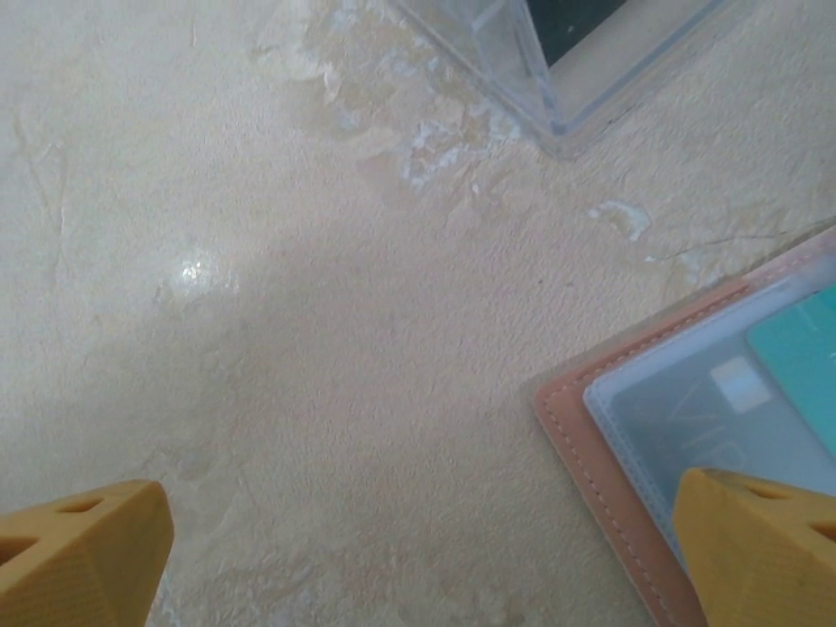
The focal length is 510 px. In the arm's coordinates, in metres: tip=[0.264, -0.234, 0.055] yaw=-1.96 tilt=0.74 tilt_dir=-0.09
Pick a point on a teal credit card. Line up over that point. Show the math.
Teal credit card: pixel (793, 342)
Spot straight below the gripper: (457, 480)
Gap right in the picture ≈ 0.078 m
Gap up in the picture ≈ 0.032 m
Picture right, in the arm's axes = (cos(yaw), sin(yaw)) = (cos(-1.96), sin(-1.96)) = (-0.379, -0.925)
Picture up, in the arm's axes = (-sin(yaw), cos(yaw)) = (0.925, -0.379)
Move = gap right · picture right + gap up · picture up = 0.078 · (-0.379, -0.925) + 0.032 · (0.925, -0.379) = (0.000, -0.084) m
Target = tip + move = (0.264, -0.234) + (0.000, -0.084) = (0.264, -0.318) m
Length of the move = √(0.000² + (-0.084)²) = 0.084 m
Lined up before the move (within 0.02 m)? 0.084 ≥ 0.02, so no
